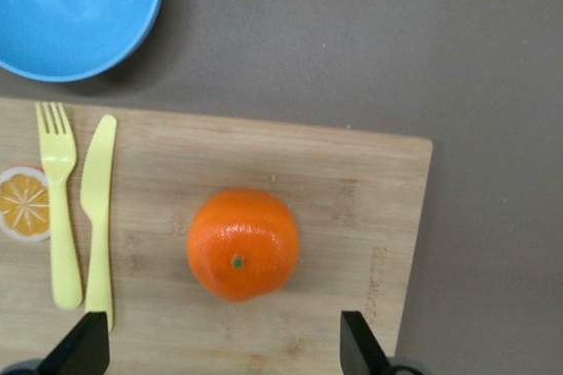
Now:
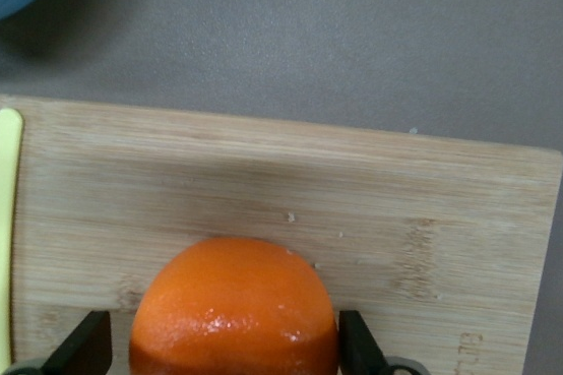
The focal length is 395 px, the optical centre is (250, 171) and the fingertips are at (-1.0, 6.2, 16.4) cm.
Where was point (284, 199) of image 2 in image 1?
[269, 167]
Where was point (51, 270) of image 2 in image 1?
[132, 210]
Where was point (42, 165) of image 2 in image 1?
[127, 147]
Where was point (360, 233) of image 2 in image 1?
[313, 187]
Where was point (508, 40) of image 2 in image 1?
[404, 72]
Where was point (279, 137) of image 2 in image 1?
[266, 131]
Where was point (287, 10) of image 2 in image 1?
[271, 54]
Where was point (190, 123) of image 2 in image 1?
[214, 123]
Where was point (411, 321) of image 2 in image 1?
[344, 240]
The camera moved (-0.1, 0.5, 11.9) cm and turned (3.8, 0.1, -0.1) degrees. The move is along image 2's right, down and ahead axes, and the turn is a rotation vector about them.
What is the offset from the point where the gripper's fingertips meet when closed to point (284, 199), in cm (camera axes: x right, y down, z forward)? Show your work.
In image 1: (269, 167)
Lens distortion: small
Corrected for the turn = (269, 167) rotated by (-3.8, -0.1, 0.1) degrees = (268, 193)
Parallax in x = 268 − 284 = -16 px
Pixels from centre = 268 − 250 = 18 px
Depth = (focal length × move right − pixels from centre × move ahead) ÷ parallax = (395 × (-0.1) − 18 × 11.9) ÷ (-16) = (-39.5 − 214.2) ÷ (-16) = -253.7 ÷ (-16) = 15.9 cm
Right of the camera = (x − centre x) × depth ÷ focal length = (284 − 250) × 15.9 ÷ 395 = 1.4 cm
Down from the camera = (y − centre y) × depth ÷ focal length = (199 − 171) × 15.9 ÷ 395 = 1.1 cm
Offset = (right, down, depth) − fingertips = (1.4, 1.1, 15.9) − (-1.0, 6.2, 16.4) = (2.4, -5.1, -0.5) cm
Between the fingers? no
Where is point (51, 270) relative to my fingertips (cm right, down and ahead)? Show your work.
In image 1: (132, 210)
Lens distortion: small
Corrected for the turn = (132, 210) rotated by (-3.8, -0.1, 0.1) degrees = (130, 236)
Parallax in x = 130 − 51 = 79 px
Pixels from centre = 130 − 250 = -120 px
Depth = (focal length × move right − pixels from centre × move ahead) ÷ parallax = (395 × (-0.1) − (-120) × 11.9) ÷ 79 = (-39.5 − (-1428)) ÷ 79 = 1388.5 ÷ 79 = 17.6 cm
Right of the camera ≈ -9.0 cm
Down from the camera ≈ 4.5 cm
Offset = (right, down, depth) − fingertips = (-9.0, 4.5, 17.6) − (-1.0, 6.2, 16.4) = (-8.0, -1.7, 1.2) cm
Between the fingers? no
